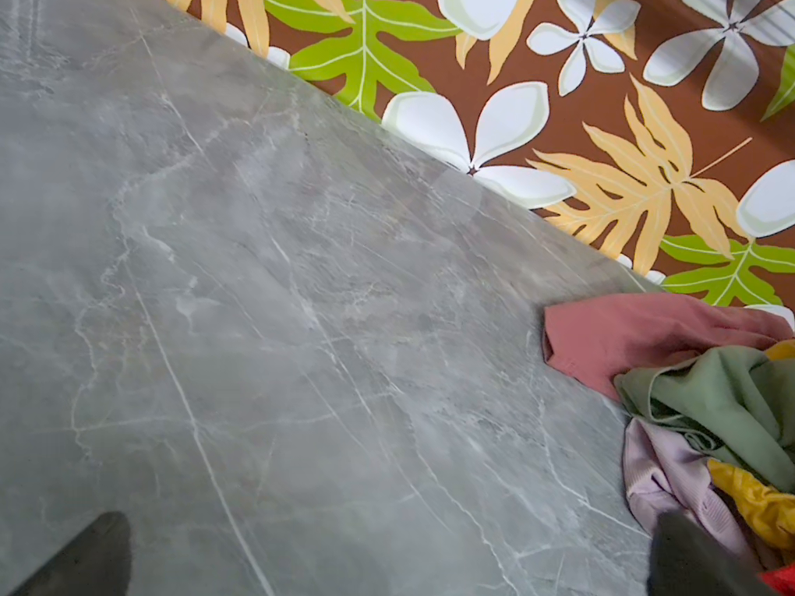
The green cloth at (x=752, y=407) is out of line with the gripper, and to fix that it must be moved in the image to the left.
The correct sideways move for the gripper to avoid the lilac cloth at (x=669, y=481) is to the left.
